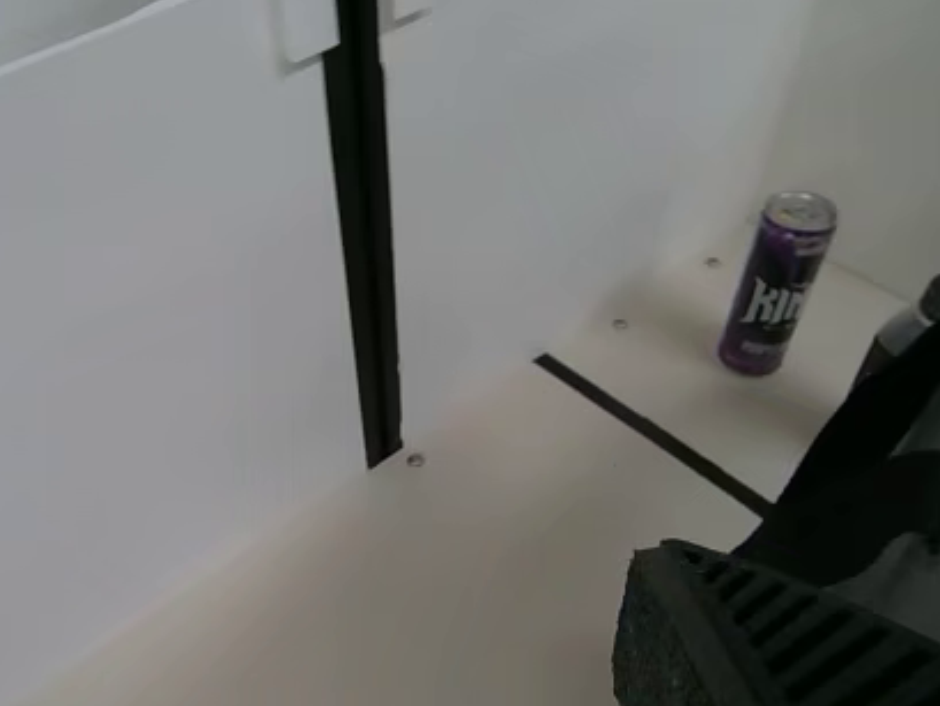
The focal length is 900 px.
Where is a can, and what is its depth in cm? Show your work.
Location: (796, 228)
Opposite edges: (747, 374), (807, 193)
Span in the image = sqrt((807 - 747)^2 + (374 - 193)^2) = 191 px
Real span: about 15.5 cm
Depth = focal length * real span / span in the image = 900 * 15.5 / 191 = 73.0 cm
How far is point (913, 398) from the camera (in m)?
0.295
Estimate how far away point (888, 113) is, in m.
0.751
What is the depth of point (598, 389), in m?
0.787
